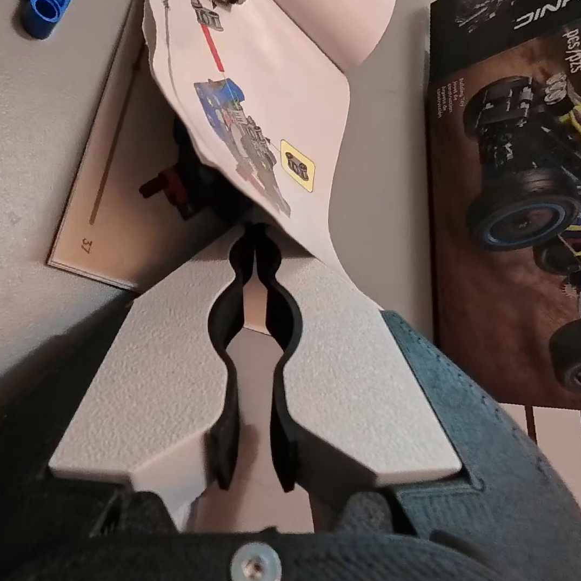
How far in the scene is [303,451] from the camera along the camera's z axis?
0.072 metres

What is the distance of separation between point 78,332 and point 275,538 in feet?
0.253

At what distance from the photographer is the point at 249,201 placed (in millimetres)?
149

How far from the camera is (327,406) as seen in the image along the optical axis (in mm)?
75

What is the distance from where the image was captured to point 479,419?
0.076m

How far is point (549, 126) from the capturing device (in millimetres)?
226

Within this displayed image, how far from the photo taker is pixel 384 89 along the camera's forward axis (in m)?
0.240

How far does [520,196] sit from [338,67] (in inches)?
4.48

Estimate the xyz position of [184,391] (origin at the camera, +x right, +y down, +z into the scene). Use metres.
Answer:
(-0.019, 0.017, 0.076)

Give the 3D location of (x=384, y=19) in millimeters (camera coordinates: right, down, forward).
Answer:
(43, -129, 202)

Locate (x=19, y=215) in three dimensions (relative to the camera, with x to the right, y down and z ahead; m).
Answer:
(-0.066, -0.019, 0.099)

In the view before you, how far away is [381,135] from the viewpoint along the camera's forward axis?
0.234 m

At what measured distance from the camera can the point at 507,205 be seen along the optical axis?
9.24 inches

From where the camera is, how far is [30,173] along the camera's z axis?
10.1cm
